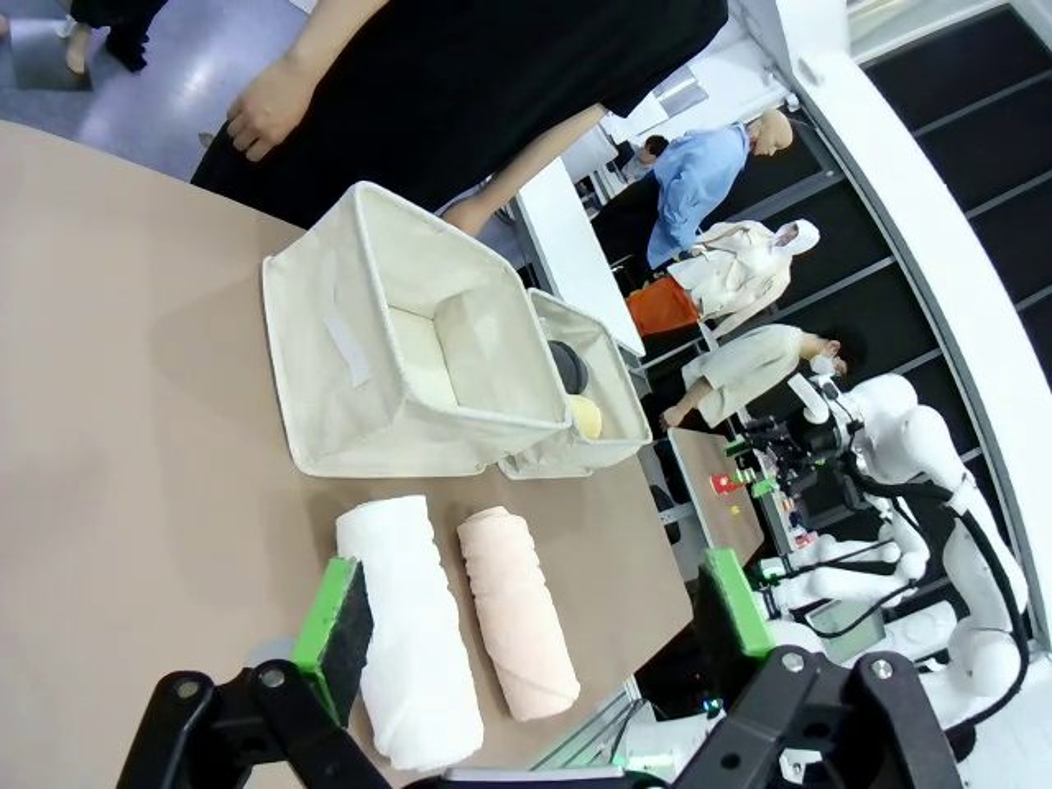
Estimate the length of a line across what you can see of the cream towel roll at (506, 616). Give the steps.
True size ≈ 7.4 cm
Endpoints: (480, 625), (552, 602)
Size in the image = sqrt((552 - 480)^2 + (625 - 602)^2) = 76 px
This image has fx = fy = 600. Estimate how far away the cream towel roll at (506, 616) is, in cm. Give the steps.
Depth = focal length * true size / size in the image = 600 * 7.4 / 76 = 58.4 cm
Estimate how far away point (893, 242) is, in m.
3.24
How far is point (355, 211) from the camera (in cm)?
45.6
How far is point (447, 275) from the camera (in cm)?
65.9
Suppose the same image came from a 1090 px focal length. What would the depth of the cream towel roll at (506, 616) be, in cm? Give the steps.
Depth = focal length * true size / size in the image = 1090 * 7.4 / 76 = 106.1 cm
